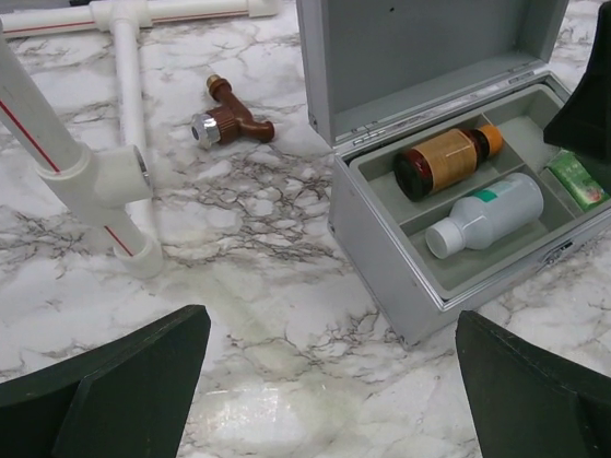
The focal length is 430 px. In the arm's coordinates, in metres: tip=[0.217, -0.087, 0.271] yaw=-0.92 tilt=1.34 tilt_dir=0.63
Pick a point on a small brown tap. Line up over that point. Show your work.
Small brown tap: pixel (230, 120)
Where the gripper would land: (311, 418)
Gap right in the image ≈ -0.101 m
Gap up in the image ≈ 0.311 m
Image right, in the arm's axes = (cos(yaw), sin(yaw)) = (cos(-0.92), sin(-0.92)) = (0.606, -0.796)
Image up, in the arm's axes = (-sin(yaw), cos(yaw)) = (0.796, 0.606)
Move = gap right * image right + gap up * image up = -0.101 * (0.606, -0.796) + 0.311 * (0.796, 0.606) = (0.186, 0.269) m
Goal = tip + move = (0.217, -0.087) + (0.186, 0.269) = (0.403, 0.182) m
Distance to move = sqrt(0.186^2 + 0.269^2) = 0.327 m
Already lined up (within 0.02 m)? 0.327 >= 0.02, so no
